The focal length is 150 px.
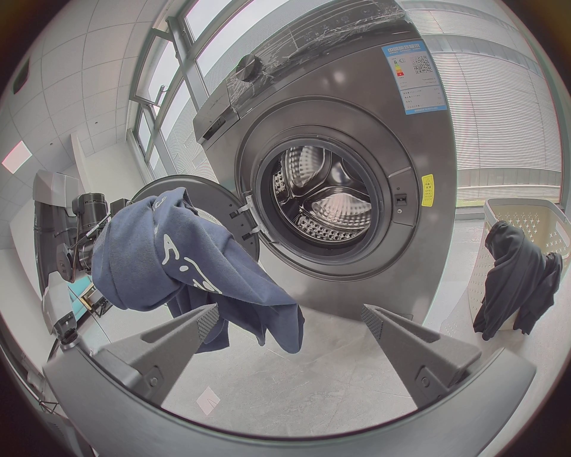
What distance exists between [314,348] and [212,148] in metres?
0.750

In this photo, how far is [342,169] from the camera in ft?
1.704

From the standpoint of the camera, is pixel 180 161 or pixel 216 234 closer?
pixel 216 234

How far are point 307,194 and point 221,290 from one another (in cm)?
60.2

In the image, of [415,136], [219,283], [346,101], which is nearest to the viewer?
[219,283]

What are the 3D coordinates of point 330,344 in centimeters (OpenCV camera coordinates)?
(15.8, 41.4, 45.6)

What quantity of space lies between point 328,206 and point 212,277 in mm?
591

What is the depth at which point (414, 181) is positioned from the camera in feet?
0.655

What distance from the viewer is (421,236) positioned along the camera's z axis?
0.758 ft

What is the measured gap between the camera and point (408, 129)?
6.44 inches

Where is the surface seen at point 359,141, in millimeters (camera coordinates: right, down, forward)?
(122, -144, 221)

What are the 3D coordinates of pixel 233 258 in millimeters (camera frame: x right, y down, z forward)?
(-49, 28, 138)

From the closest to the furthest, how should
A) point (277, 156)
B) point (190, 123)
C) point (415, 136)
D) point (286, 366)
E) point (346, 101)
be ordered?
point (415, 136) < point (346, 101) < point (277, 156) < point (286, 366) < point (190, 123)

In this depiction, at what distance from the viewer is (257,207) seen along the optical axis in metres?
0.452

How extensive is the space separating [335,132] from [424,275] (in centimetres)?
34.9

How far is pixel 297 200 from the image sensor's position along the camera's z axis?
2.335 ft

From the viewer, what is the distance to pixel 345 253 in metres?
0.364

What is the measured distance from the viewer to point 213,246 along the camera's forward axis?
0.122 metres

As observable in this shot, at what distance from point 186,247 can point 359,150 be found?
0.919 feet

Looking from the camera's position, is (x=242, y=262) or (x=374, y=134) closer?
(x=242, y=262)

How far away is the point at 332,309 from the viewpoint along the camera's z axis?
525mm

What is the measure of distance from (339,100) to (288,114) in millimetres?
100

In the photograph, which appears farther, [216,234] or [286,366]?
[286,366]
